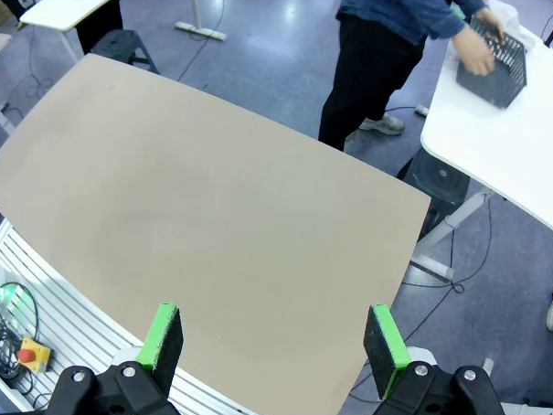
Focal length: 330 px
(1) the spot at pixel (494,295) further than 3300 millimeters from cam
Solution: No.
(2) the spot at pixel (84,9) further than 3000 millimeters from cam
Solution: No.
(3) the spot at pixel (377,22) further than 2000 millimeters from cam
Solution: No.
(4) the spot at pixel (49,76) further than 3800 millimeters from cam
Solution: No.
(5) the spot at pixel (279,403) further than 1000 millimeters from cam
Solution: No.
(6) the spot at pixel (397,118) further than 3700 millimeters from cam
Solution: No.
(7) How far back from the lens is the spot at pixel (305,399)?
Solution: About 555 millimeters.
